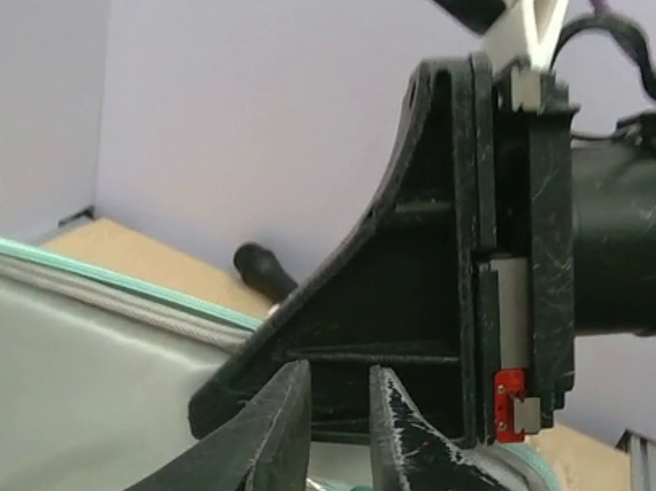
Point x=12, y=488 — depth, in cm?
About 21.2 cm.

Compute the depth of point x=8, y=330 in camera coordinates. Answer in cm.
About 19.1 cm.

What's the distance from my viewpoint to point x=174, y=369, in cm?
About 18.6 cm.

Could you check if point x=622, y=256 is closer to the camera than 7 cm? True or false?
False.

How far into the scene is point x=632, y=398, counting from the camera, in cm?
About 66.8 cm.

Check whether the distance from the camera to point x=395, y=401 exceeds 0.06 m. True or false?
True.

